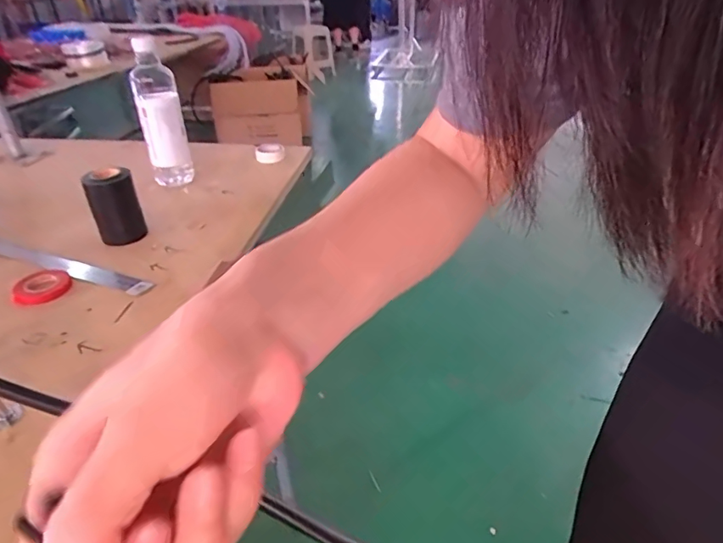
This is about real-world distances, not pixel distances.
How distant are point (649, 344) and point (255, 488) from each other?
19.38 inches

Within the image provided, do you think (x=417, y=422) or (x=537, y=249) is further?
(x=537, y=249)

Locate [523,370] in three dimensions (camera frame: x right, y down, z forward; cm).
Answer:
(53.7, 32.8, 164.0)

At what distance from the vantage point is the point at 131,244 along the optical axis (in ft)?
2.17

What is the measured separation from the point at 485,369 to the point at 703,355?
1155mm

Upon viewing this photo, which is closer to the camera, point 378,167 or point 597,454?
point 378,167

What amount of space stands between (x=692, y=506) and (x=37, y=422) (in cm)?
57.9

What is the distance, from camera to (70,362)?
1.561 feet

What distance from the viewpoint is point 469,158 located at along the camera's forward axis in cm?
32.4

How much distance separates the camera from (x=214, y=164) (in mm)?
917

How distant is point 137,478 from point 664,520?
1.635ft

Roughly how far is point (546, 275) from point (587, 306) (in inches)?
7.75

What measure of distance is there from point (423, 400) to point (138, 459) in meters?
1.42

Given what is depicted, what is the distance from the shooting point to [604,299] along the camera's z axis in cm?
174.5

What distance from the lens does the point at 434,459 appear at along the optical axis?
150.2 cm

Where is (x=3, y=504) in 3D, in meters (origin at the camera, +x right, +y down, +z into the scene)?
(-0.260, 0.169, 0.359)

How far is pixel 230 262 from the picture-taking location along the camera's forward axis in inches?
24.55

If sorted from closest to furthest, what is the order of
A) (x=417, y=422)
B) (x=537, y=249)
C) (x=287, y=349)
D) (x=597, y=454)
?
(x=287, y=349), (x=597, y=454), (x=417, y=422), (x=537, y=249)

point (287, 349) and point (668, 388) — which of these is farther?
point (668, 388)

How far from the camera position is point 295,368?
203mm

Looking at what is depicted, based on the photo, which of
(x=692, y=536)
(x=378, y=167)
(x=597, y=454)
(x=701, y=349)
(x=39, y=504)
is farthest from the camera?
(x=597, y=454)

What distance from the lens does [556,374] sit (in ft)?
5.44

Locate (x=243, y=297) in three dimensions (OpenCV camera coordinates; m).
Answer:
(-0.045, 0.010, 0.188)
